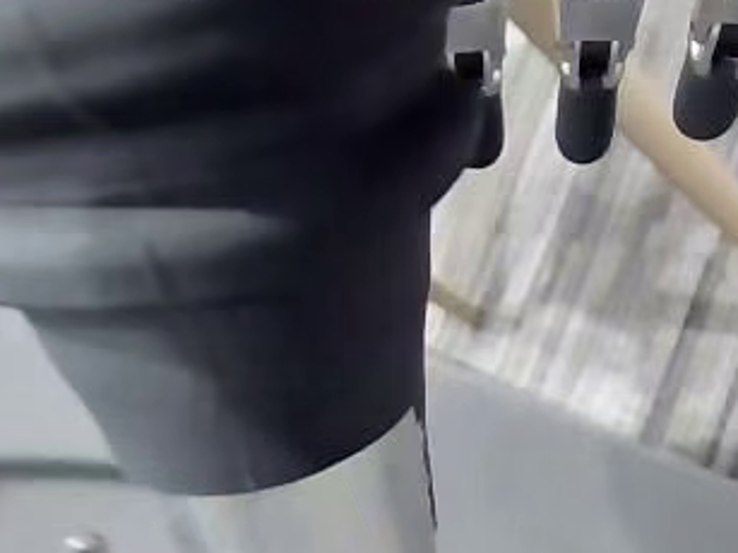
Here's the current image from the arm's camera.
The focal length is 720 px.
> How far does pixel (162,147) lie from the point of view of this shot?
Roughly 50 millimetres.
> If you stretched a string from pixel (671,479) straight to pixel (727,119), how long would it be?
I get 192 millimetres.
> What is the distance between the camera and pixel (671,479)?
Looks like 300 millimetres.
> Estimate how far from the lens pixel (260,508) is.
Its depth is about 69 millimetres.
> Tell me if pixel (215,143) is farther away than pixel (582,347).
no
